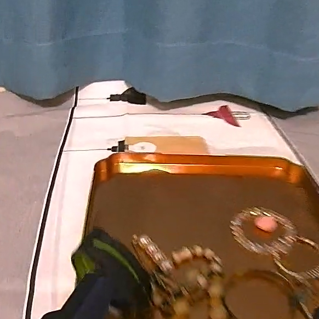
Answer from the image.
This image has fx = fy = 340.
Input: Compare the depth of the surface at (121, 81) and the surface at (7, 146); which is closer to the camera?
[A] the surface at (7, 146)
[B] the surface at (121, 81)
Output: [A]
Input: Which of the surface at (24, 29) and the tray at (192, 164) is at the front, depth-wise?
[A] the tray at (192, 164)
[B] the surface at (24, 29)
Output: [A]
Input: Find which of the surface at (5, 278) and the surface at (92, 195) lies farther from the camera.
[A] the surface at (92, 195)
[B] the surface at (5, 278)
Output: [A]
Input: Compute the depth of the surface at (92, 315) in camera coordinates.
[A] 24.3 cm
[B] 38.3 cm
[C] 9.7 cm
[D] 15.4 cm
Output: [C]
